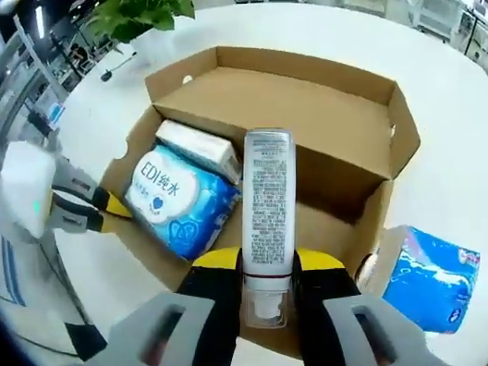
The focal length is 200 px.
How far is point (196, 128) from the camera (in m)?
0.22
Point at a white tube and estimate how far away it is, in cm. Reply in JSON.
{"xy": [270, 150], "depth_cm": 10.2}
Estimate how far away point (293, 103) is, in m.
0.21
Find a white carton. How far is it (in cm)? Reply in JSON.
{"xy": [211, 152], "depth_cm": 20.0}
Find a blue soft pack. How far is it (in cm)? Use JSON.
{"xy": [186, 202], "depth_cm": 18.1}
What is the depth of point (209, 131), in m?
0.21
